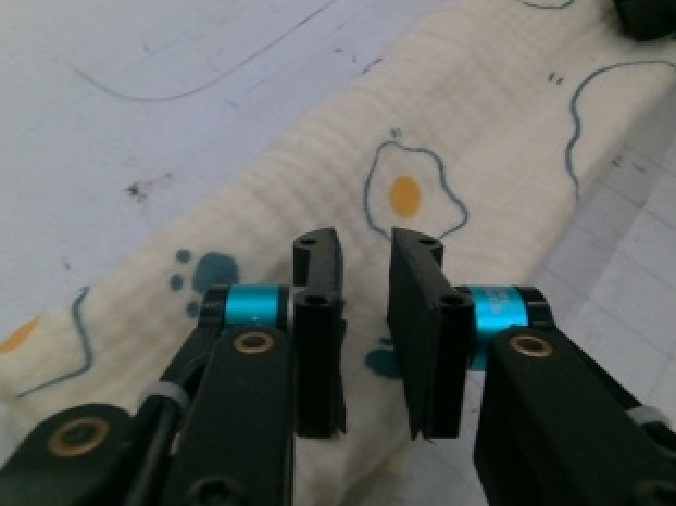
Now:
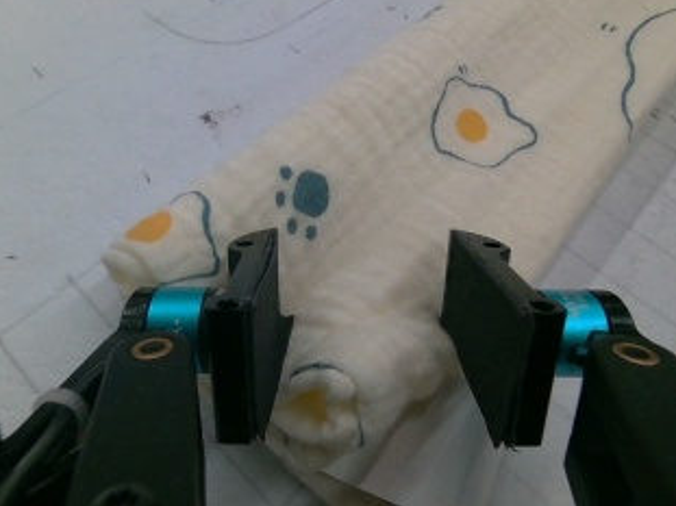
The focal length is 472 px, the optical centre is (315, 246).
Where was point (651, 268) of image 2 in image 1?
[608, 344]
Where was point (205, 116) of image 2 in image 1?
[132, 188]
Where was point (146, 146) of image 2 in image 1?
[67, 227]
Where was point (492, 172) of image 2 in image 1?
hidden
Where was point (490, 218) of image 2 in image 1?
hidden
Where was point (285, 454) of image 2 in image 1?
out of view
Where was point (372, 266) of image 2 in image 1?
hidden
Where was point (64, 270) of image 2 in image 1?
out of view
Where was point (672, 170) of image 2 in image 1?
[634, 227]
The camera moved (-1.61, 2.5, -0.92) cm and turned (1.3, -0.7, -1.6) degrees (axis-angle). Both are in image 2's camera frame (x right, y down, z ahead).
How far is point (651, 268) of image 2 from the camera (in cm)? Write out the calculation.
Same point in image 1: (608, 344)
Lens distortion: small
Without the rotation = (608, 344) rotated by (-1.3, 0.7, 1.6) degrees = (615, 364)
Disparity in y = 364 − 268 = 96 px
Pixels from centre = 364 − 246 = 118 px
Depth = (focal length × move down − pixels from centre × move ahead) / disparity = (472 × 2.5 − 118 × (-0.92)) / 96 = (1180 − (-108.56)) / 96 = 1288.56 / 96 = 13.4 cm
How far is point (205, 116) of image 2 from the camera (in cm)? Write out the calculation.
Same point in image 1: (132, 188)
Lens distortion: small
Without the rotation = (132, 188) rotated by (-1.3, 0.7, 1.6) degrees = (141, 194)
Disparity in y = 194 − 116 = 78 px
Pixels from centre = 194 − 246 = -52 px
Depth = (focal length × move down − pixels from centre × move ahead) / disparity = (472 × 2.5 − (-52) × (-0.92)) / 78 = (1180 − 47.84) / 78 = 1132.16 / 78 = 14.5 cm
